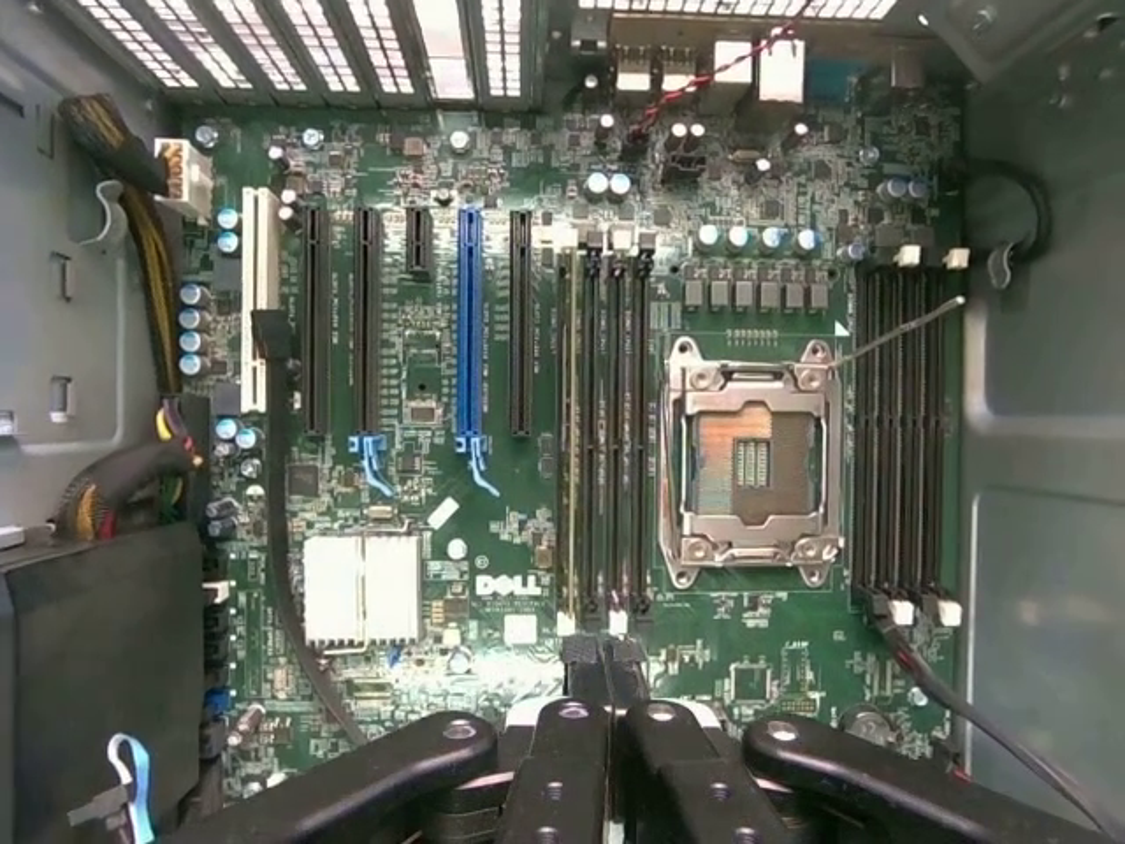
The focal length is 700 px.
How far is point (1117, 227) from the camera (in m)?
0.223
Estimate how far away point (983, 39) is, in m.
0.226
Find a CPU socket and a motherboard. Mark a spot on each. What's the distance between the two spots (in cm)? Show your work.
CPU socket: at (751, 431), depth ≈ 28.4 cm
Motherboard: at (584, 394), depth ≈ 28.0 cm
Offset in the image plane ≈ 7.0 cm
Depth offset = 28.4 - 28.0 = 0.4 cm
Distance = √(offset in the image plane² + depth offset²) = √(7.0² + 0.4²) = 7.0 cm
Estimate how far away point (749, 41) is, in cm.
25.7
